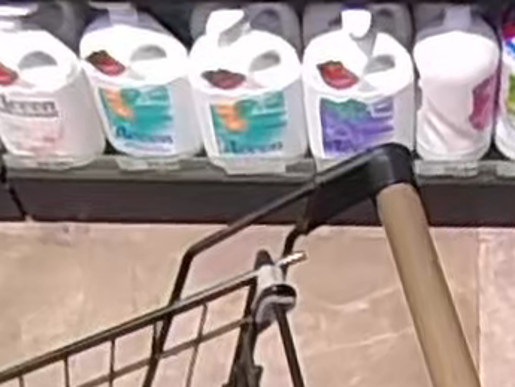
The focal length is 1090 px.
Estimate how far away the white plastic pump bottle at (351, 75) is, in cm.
152.6
